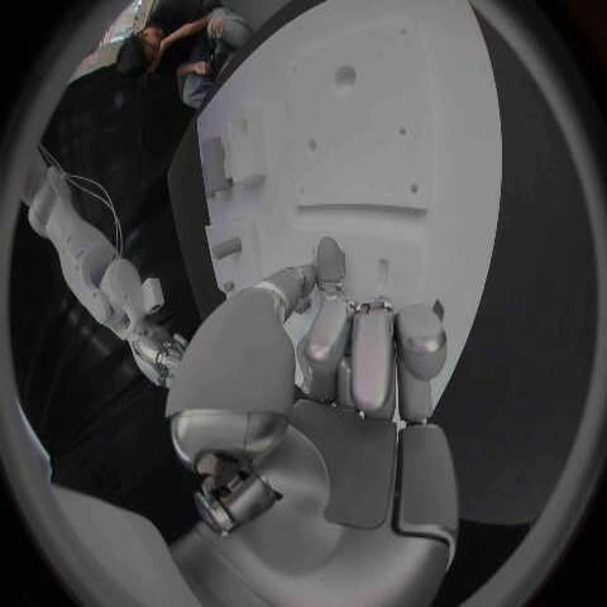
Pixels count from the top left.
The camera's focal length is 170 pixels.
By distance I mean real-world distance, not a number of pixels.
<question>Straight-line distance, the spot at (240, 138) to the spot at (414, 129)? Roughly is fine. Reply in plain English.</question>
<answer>The Euclidean distance from the spot at (240, 138) to the spot at (414, 129) measures 17 cm.</answer>
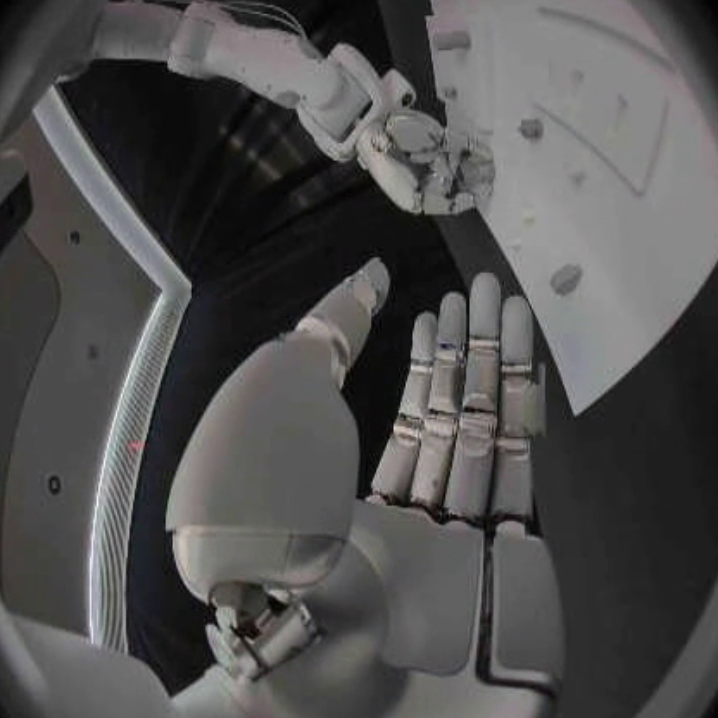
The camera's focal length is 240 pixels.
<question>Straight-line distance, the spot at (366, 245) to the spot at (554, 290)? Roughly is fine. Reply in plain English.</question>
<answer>The Euclidean distance from the spot at (366, 245) to the spot at (554, 290) measures 111 cm.</answer>
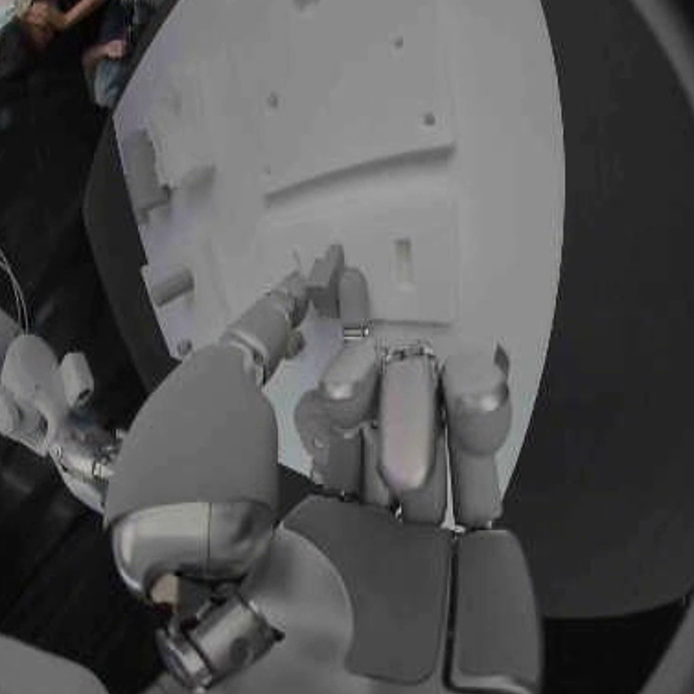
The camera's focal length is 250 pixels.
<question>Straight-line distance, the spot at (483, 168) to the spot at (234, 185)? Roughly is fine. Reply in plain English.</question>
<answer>The Euclidean distance from the spot at (483, 168) to the spot at (234, 185) measures 15 cm.</answer>
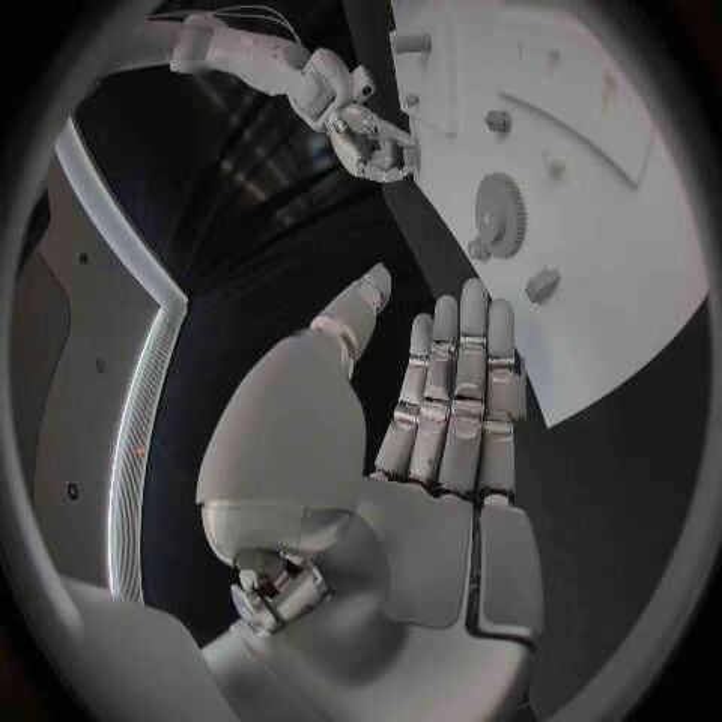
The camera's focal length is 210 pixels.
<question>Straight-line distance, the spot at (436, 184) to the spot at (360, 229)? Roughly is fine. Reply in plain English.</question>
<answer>The Euclidean distance from the spot at (436, 184) to the spot at (360, 229) measures 107 cm.</answer>
